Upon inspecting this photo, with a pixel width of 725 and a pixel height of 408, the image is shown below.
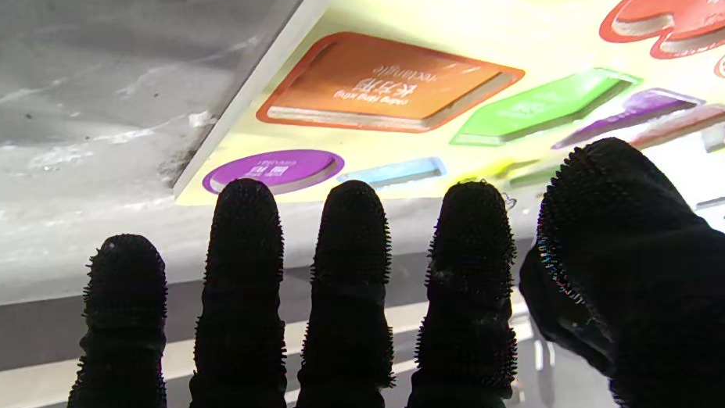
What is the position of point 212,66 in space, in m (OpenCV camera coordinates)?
(-0.031, -0.028, 0.088)

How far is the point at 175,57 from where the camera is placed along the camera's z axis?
8.2 centimetres

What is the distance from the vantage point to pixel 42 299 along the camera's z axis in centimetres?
38.1

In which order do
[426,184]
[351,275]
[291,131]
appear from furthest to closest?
[426,184] → [291,131] → [351,275]

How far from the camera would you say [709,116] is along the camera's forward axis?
8.04 inches

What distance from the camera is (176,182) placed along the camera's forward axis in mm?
151

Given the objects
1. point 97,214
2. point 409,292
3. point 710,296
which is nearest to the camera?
point 710,296

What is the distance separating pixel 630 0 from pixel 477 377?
3.36 inches

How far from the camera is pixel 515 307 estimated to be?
2.704 feet

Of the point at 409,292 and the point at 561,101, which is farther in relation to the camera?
the point at 409,292

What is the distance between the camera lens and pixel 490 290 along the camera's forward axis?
0.106 metres

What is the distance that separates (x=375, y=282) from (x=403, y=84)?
1.88 inches

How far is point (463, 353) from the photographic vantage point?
101mm

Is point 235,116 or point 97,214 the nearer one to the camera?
point 235,116

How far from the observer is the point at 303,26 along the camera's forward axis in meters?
0.078

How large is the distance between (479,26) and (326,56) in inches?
1.20

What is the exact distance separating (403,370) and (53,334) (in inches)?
18.01

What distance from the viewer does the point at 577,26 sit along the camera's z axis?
98mm

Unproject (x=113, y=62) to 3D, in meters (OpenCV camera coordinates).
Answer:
(-0.048, -0.027, 0.079)

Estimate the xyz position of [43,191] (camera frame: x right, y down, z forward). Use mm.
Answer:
(-104, -4, 131)

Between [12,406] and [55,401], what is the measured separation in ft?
0.110

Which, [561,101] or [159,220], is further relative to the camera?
[159,220]

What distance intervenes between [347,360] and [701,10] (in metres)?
0.111
